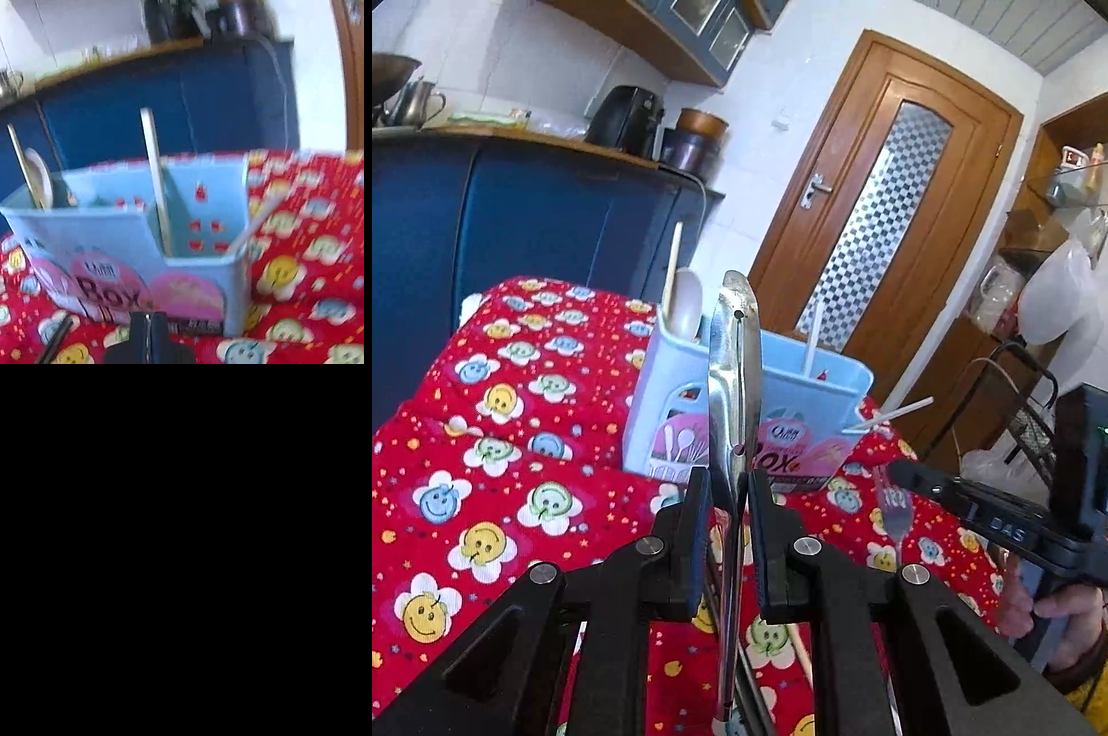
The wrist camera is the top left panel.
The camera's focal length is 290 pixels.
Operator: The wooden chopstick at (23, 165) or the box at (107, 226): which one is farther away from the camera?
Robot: the wooden chopstick
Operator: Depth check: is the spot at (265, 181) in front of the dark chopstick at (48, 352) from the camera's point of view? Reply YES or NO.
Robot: NO
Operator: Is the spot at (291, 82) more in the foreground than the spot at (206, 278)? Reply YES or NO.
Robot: NO
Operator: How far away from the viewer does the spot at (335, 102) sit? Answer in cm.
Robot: approximately 129.2 centimeters
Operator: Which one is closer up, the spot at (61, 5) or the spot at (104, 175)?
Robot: the spot at (104, 175)
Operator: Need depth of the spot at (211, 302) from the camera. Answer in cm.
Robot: approximately 17.1 centimeters
